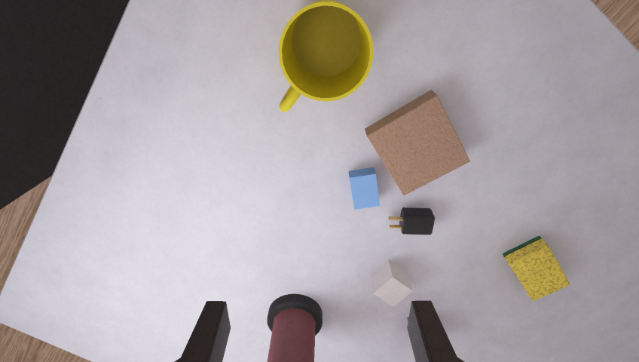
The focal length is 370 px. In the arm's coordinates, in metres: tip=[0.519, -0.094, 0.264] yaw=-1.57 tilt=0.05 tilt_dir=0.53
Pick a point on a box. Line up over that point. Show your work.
Box: at (417, 142)
Where the gripper would land: (325, 89)
Gap right in the image ~ 0.112 m
Gap up in the image ~ -0.057 m
Image right, in the arm's axes = (cos(yaw), sin(yaw)) = (cos(-1.57), sin(-1.57)) = (0.001, -1.000)
Image up, in the arm's axes = (-sin(yaw), cos(yaw)) = (1.000, 0.001)
Move = gap right * image right + gap up * image up = 0.112 * (0.001, -1.000) + (-0.057) * (1.000, 0.001) = (-0.057, -0.112) m
Goal = tip + move = (0.519, -0.094) + (-0.057, -0.112) = (0.462, -0.206) m
Length of the move = sqrt((-0.057)**2 + (-0.112)**2) = 0.126 m
Already lined up (within 0.02 m)? 0.126 >= 0.02, so no
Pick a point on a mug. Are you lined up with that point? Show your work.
Mug: at (324, 53)
Where the gripper would land: (325, 89)
Gap right in the image ~ -0.001 m
Gap up in the image ~ 0.041 m
Image right, in the arm's axes = (cos(yaw), sin(yaw)) = (cos(-1.57), sin(-1.57)) = (0.001, -1.000)
Image up, in the arm's axes = (-sin(yaw), cos(yaw)) = (1.000, 0.001)
Move = gap right * image right + gap up * image up = -0.001 * (0.001, -1.000) + 0.041 * (1.000, 0.001) = (0.041, 0.001) m
Goal = tip + move = (0.519, -0.094) + (0.041, 0.001) = (0.560, -0.093) m
Length of the move = sqrt(0.041**2 + 0.001**2) = 0.041 m
Lined up (within 0.02 m)? 0.041 >= 0.02, so no
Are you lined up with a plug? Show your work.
Plug: at (414, 221)
Where the gripper would land: (325, 89)
Gap right in the image ~ 0.122 m
Gap up in the image ~ -0.169 m
Image right, in the arm's axes = (cos(yaw), sin(yaw)) = (cos(-1.57), sin(-1.57)) = (0.001, -1.000)
Image up, in the arm's axes = (-sin(yaw), cos(yaw)) = (1.000, 0.001)
Move = gap right * image right + gap up * image up = 0.122 * (0.001, -1.000) + (-0.169) * (1.000, 0.001) = (-0.169, -0.122) m
Goal = tip + move = (0.519, -0.094) + (-0.169, -0.122) = (0.350, -0.216) m
Length of the move = sqrt((-0.169)**2 + (-0.122)**2) = 0.208 m
Lined up (within 0.02 m)? 0.208 >= 0.02, so no
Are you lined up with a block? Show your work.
Block: at (364, 188)
Where the gripper would land: (325, 89)
Gap right in the image ~ 0.053 m
Gap up in the image ~ -0.123 m
Image right, in the arm's axes = (cos(yaw), sin(yaw)) = (cos(-1.57), sin(-1.57)) = (0.001, -1.000)
Image up, in the arm's axes = (-sin(yaw), cos(yaw)) = (1.000, 0.001)
Move = gap right * image right + gap up * image up = 0.053 * (0.001, -1.000) + (-0.123) * (1.000, 0.001) = (-0.123, -0.053) m
Goal = tip + move = (0.519, -0.094) + (-0.123, -0.053) = (0.396, -0.147) m
Length of the move = sqrt((-0.123)**2 + (-0.053)**2) = 0.134 m
Lined up (within 0.02 m)? 0.134 >= 0.02, so no
